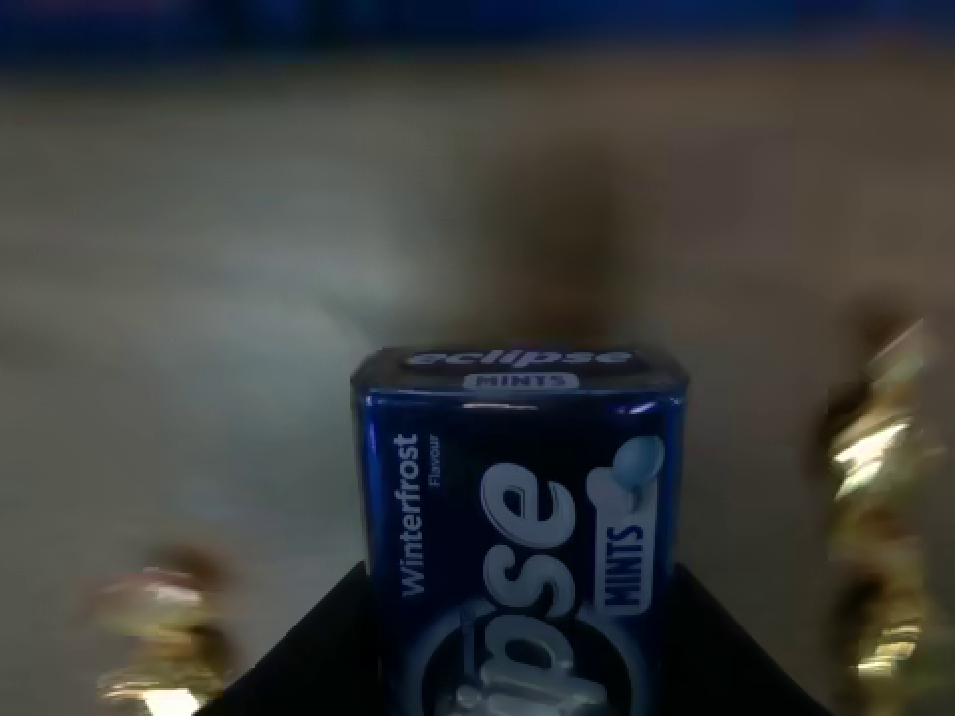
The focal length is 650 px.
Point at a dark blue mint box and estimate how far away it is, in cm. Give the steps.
Pixel: (522, 438)
Opposite edges: (367, 531), (675, 531)
Apparent span = 675 − 367 = 308 px
Actual span ≈ 3.5 cm
Distance from the camera = focal length × actual span ÷ apparent span = 650 × 3.5 ÷ 308 = 7.4 cm
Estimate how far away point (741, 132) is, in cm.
15.6
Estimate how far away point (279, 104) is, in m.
0.15
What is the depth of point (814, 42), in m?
0.15
